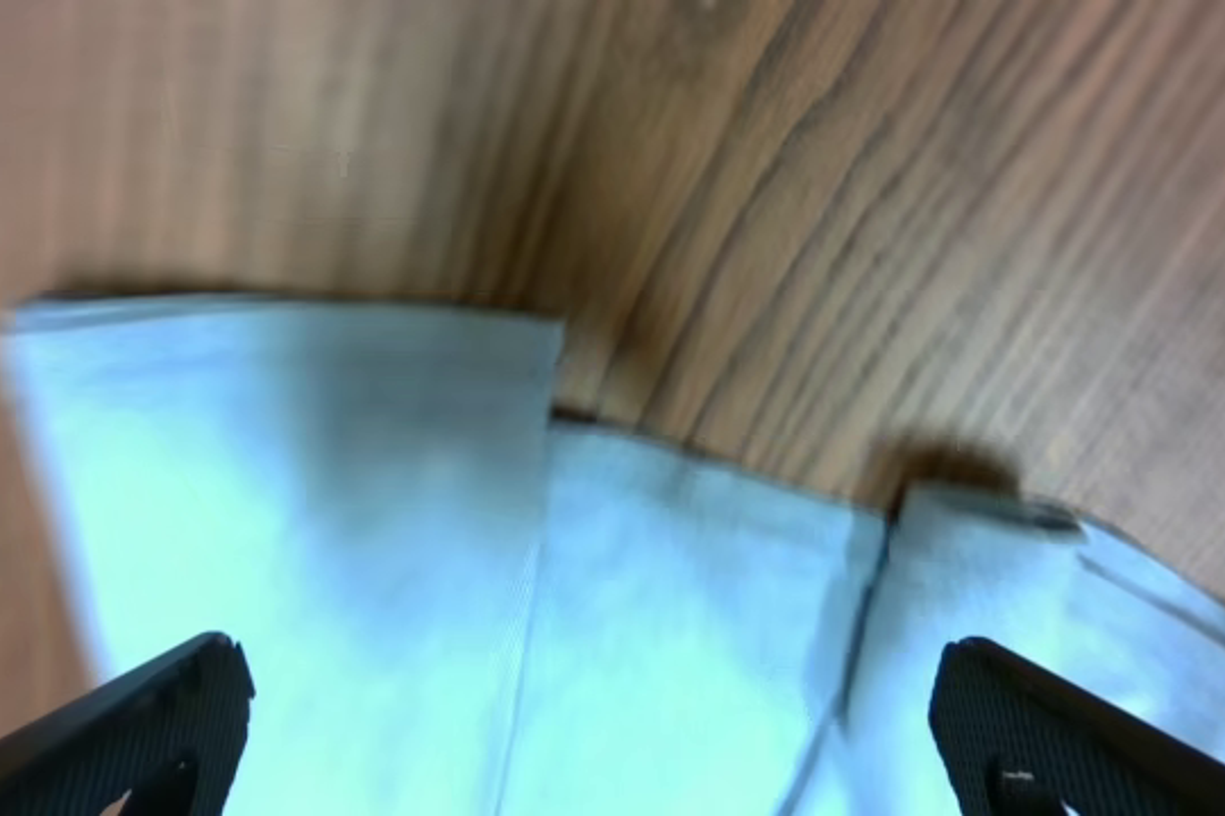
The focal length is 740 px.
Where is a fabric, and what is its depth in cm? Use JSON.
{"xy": [563, 624], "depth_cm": 16.5}
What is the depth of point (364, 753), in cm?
17.9
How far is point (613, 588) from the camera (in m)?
0.161
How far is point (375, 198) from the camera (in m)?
0.129
